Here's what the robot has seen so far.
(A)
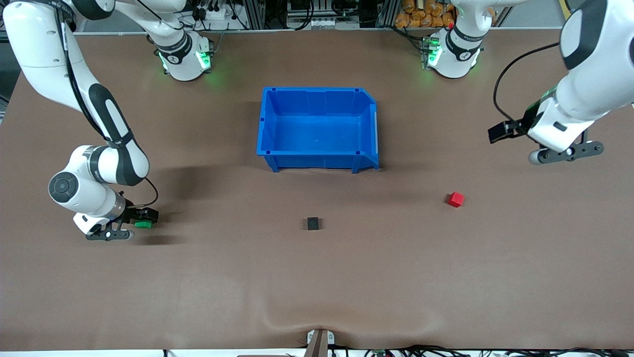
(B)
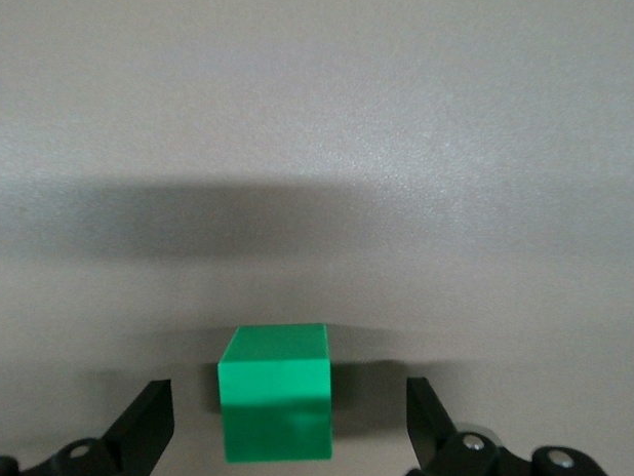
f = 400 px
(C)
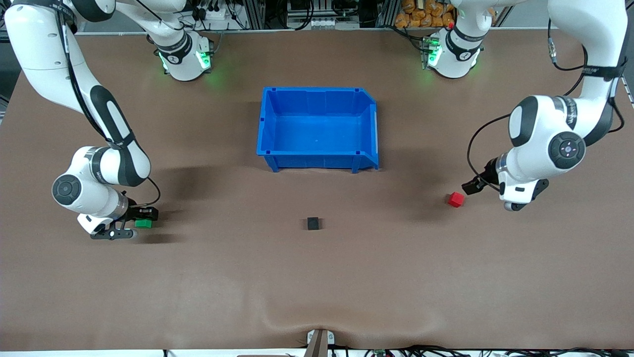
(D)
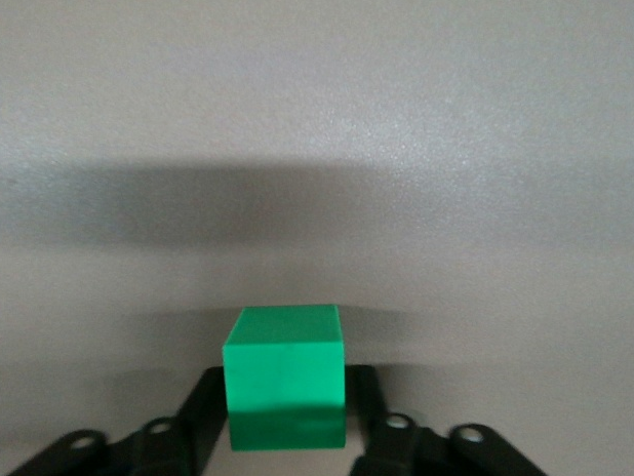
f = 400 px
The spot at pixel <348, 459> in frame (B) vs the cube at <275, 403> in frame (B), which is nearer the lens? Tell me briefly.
That would be the cube at <275, 403> in frame (B).
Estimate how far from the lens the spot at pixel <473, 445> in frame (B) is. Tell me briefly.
0.101 metres or so.
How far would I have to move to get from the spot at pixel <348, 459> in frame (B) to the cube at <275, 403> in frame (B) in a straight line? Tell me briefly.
Around 0.058 metres.
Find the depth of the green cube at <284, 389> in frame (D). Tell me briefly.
The depth is 0.115 metres.
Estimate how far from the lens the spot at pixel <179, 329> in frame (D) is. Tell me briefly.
Roughly 0.144 metres.
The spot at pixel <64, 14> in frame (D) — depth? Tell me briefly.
0.127 metres from the camera.
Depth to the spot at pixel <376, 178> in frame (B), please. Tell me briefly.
I'd estimate 0.146 metres.
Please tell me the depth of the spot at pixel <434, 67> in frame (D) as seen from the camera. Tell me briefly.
It's 0.130 metres away.
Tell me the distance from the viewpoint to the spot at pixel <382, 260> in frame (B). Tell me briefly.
I'd estimate 0.149 metres.
